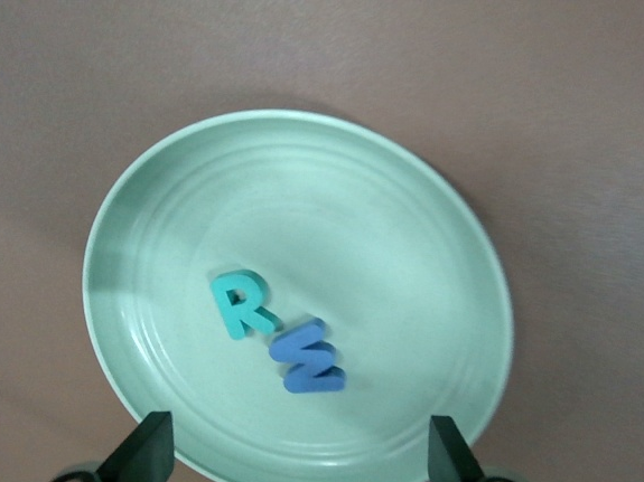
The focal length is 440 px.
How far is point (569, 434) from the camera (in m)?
0.219
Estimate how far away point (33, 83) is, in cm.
20.5
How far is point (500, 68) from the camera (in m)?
0.170
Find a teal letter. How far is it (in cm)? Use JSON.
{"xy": [240, 291], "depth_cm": 21.6}
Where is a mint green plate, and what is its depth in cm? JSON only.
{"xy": [360, 239], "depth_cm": 19.9}
